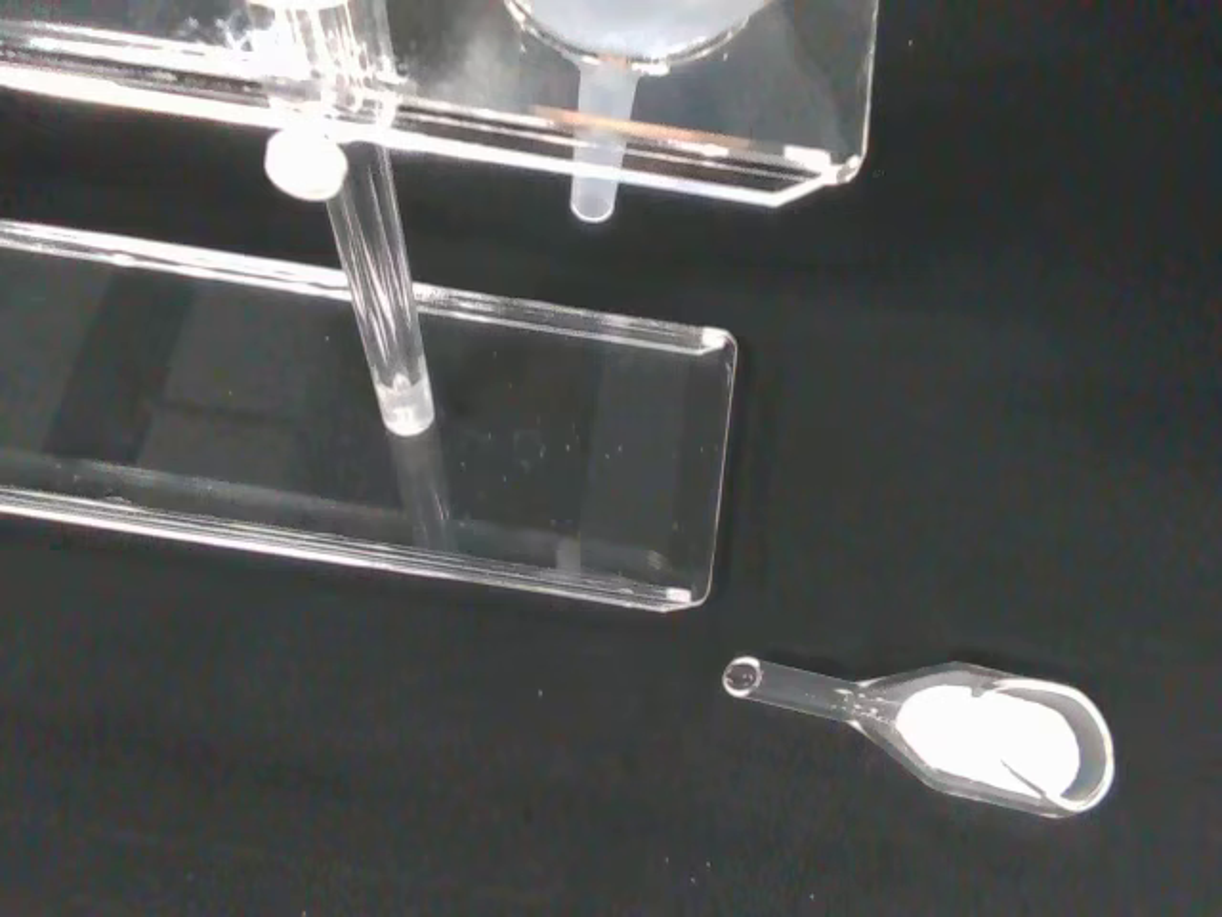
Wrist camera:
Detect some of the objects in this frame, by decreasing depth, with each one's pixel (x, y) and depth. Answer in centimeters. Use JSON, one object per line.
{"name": "clear acrylic rack", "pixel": [363, 413], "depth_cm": 36.5}
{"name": "clear glass funnel", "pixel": [1041, 747], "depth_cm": 32.9}
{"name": "clear glass test tube", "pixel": [327, 62], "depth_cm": 19.2}

